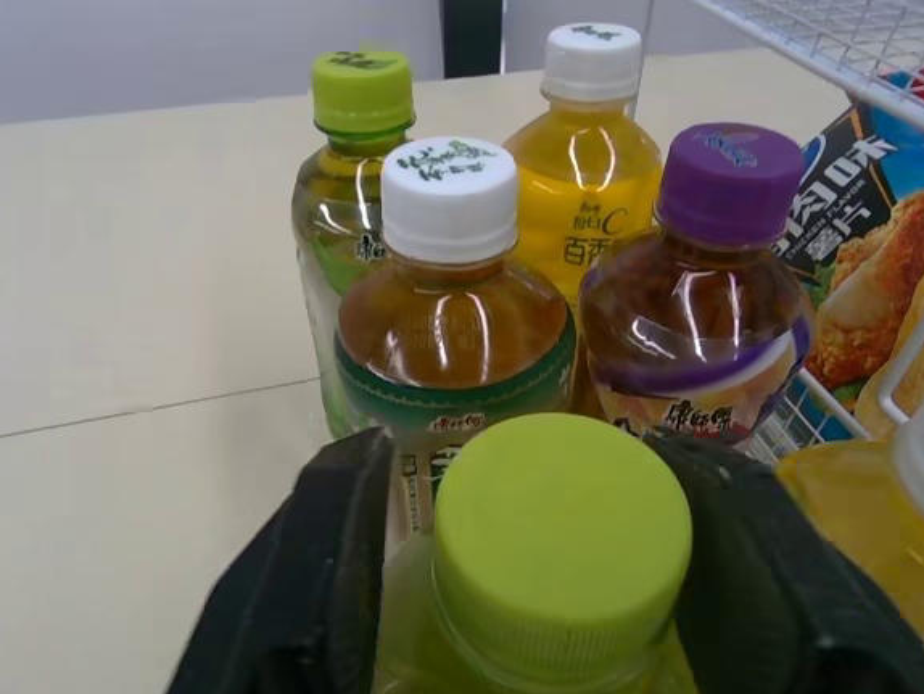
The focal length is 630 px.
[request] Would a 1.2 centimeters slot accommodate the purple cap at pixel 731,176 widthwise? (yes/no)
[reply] No
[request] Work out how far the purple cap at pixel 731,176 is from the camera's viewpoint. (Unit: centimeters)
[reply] 13.1 centimeters
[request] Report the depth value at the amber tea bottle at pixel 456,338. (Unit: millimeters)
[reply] 141 millimeters
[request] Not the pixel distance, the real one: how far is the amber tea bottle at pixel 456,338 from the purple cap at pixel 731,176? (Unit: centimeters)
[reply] 6.7 centimeters
